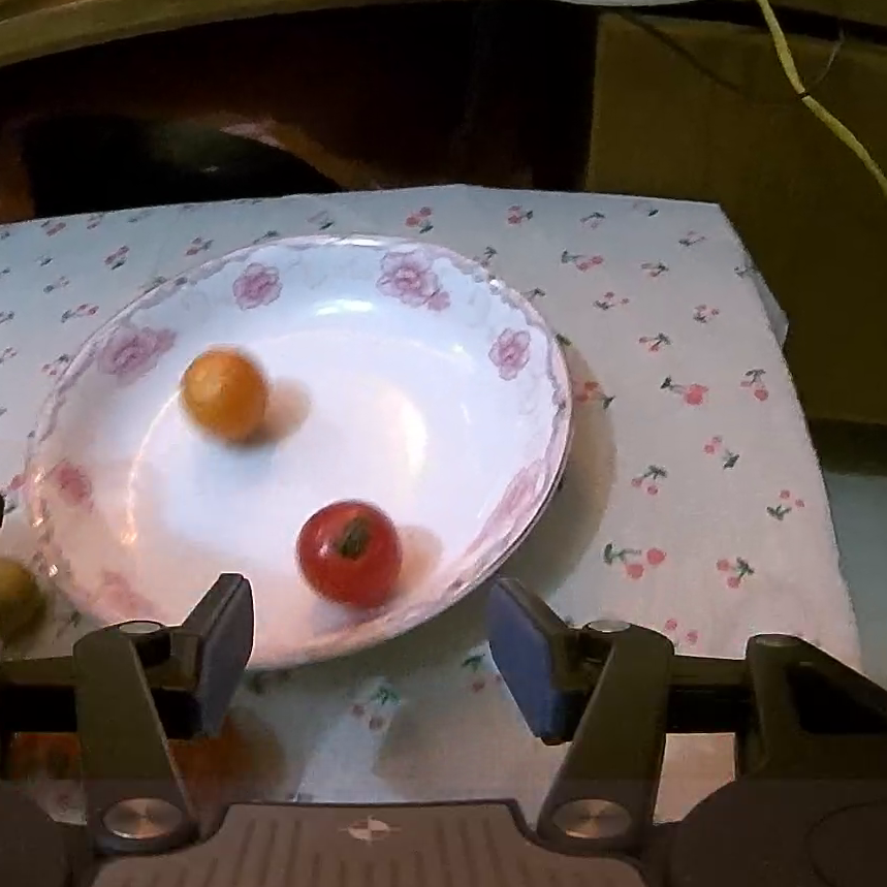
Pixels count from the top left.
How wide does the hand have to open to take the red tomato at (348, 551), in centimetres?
2.9
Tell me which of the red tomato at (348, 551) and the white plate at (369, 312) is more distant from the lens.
white plate
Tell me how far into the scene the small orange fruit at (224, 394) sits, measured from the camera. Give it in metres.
0.260
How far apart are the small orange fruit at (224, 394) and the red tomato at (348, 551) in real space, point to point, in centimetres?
8.8
